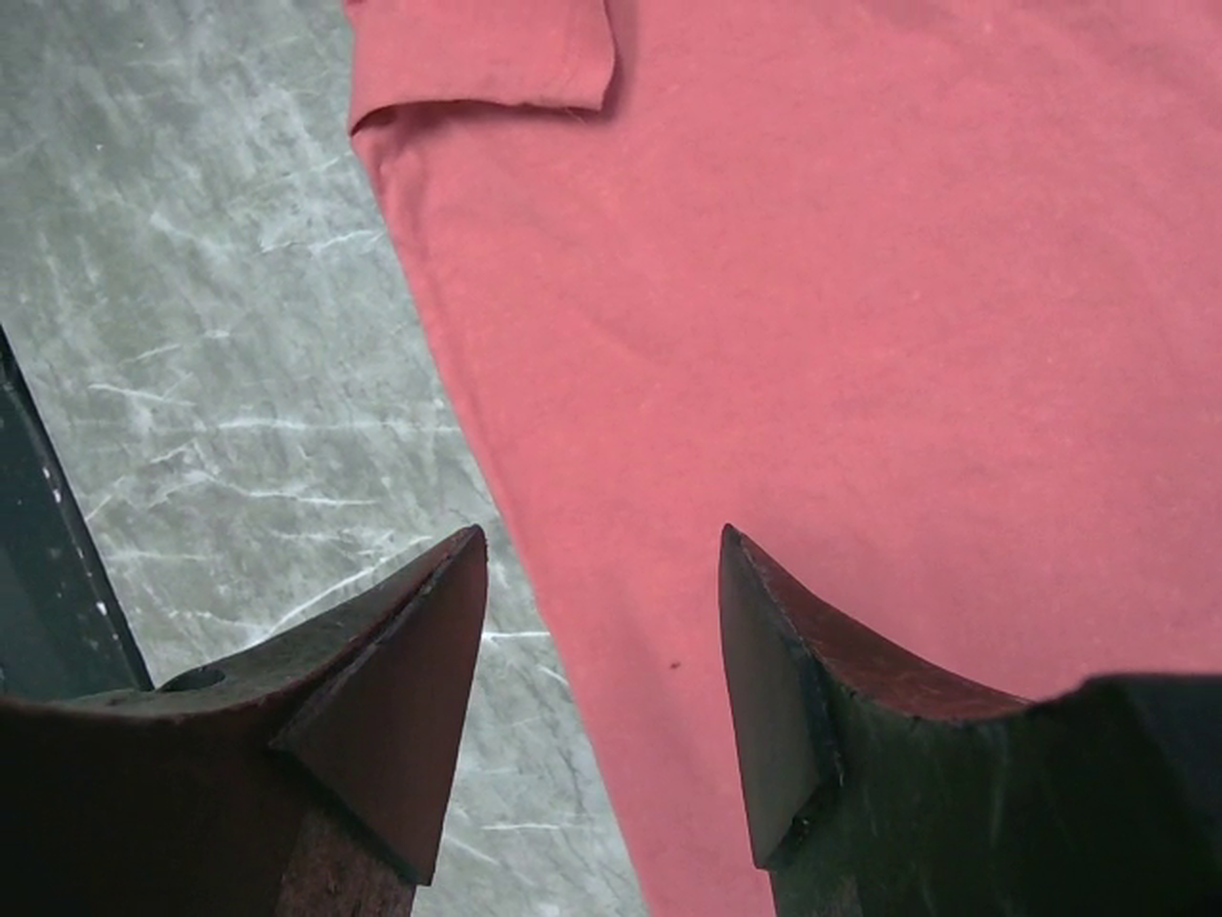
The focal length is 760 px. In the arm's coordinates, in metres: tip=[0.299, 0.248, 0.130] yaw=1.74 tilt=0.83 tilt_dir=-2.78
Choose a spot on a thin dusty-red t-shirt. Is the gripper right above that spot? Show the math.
Thin dusty-red t-shirt: pixel (850, 281)
Where the gripper would land: (684, 486)
Gap right in the picture: about 0.054 m
Gap up in the picture: about 0.069 m
Picture right, in the arm's axes = (cos(yaw), sin(yaw)) = (cos(1.74), sin(1.74)) = (-0.168, 0.986)
Picture up, in the arm's axes = (-sin(yaw), cos(yaw)) = (-0.986, -0.168)
Move = gap right * picture right + gap up * picture up = 0.054 * (-0.168, 0.986) + 0.069 * (-0.986, -0.168) = (-0.077, 0.042) m
New position = tip + move = (0.299, 0.248) + (-0.077, 0.042) = (0.222, 0.290) m
Distance to move = sqrt((-0.077)^2 + 0.042^2) = 0.088 m
Lined up (within 0.02 m)? 0.088 >= 0.02, so no
